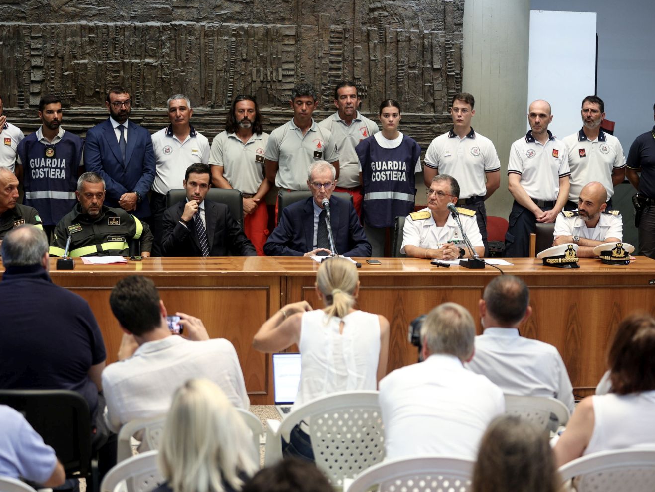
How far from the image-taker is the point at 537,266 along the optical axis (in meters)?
5.43

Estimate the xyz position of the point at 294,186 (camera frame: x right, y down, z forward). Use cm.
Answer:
(-27, -50, 728)

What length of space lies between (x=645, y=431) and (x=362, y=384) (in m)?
1.08

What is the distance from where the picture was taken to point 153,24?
794cm

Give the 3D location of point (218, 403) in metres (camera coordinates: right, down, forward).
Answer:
(-0.26, 0.37, 2.04)

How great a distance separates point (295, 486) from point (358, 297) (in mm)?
3487

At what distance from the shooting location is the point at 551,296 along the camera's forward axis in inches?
206

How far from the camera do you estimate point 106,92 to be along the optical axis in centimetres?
791

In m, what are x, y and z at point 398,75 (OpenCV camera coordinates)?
(0.66, -1.60, 8.18)

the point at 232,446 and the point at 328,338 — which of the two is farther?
the point at 328,338

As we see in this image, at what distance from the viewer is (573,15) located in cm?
863

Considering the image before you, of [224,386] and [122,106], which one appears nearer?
[224,386]

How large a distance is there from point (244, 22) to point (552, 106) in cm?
312

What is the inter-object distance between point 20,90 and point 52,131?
989mm

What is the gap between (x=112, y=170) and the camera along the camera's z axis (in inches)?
281

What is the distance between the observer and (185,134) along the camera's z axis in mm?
7336

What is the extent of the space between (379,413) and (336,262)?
0.75 m

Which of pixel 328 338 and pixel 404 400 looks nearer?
pixel 404 400

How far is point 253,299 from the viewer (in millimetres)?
5049

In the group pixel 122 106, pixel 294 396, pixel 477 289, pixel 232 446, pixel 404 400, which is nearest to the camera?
pixel 232 446

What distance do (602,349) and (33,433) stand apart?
3.71 metres

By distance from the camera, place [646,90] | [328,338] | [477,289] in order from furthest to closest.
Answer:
[646,90]
[477,289]
[328,338]

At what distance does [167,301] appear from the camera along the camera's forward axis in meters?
4.96
